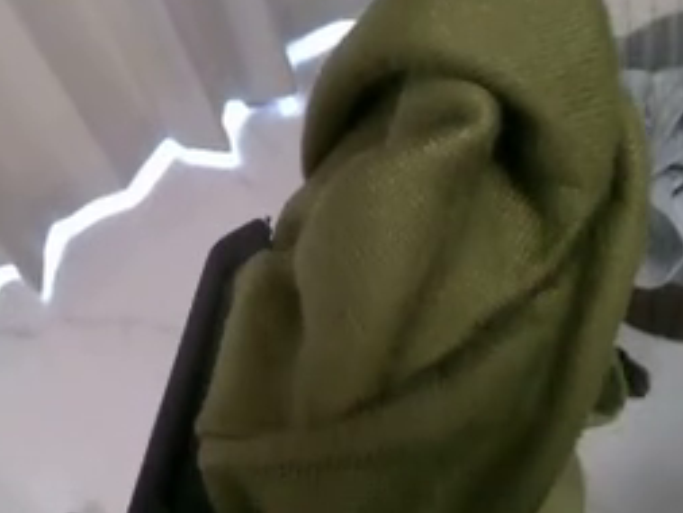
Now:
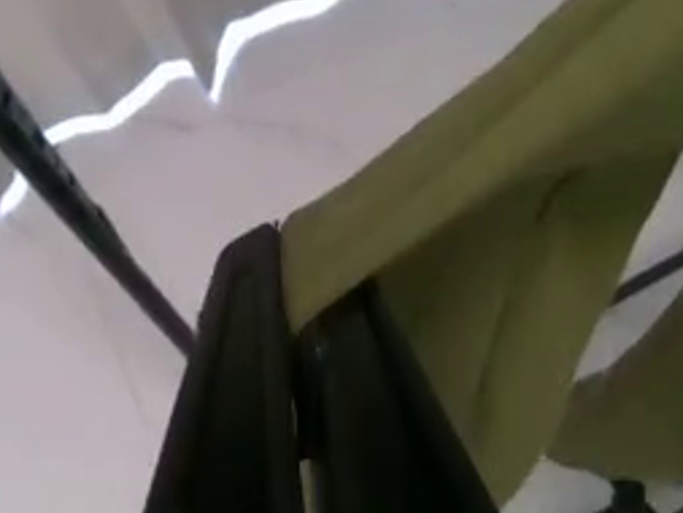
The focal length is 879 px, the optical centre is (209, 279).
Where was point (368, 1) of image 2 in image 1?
[177, 187]
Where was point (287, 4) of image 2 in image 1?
[102, 200]
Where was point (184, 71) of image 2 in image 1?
[14, 276]
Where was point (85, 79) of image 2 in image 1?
out of view
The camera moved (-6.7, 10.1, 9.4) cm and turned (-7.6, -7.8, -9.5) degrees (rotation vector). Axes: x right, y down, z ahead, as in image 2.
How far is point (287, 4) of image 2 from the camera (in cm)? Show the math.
Same point in image 1: (102, 200)
Lens distortion: small
Without the rotation = (102, 200) rotated by (7.6, 7.8, 9.5) degrees = (245, 75)
Disparity in y = 75 − 4 = 71 px
Pixels from centre = 75 − 279 = -204 px
Depth = (focal length × move down − pixels from centre × move ahead) ÷ disparity = (879 × 10.1 − (-204) × 9.4) ÷ 71 = (8877.9 − (-1917.6)) ÷ 71 = 10795.5 ÷ 71 = 152.0 cm
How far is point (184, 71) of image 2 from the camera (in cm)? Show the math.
Same point in image 1: (14, 276)
Lens distortion: small
Without the rotation = (14, 276) rotated by (7.6, 7.8, 9.5) degrees = (147, 138)
Disparity in y = 138 − 71 = 67 px
Pixels from centre = 138 − 279 = -141 px
Depth = (focal length × move down − pixels from centre × move ahead) ÷ disparity = (879 × 10.1 − (-141) × 9.4) ÷ 67 = (8877.9 − (-1325.4)) ÷ 67 = 10203.3 ÷ 67 = 152.3 cm
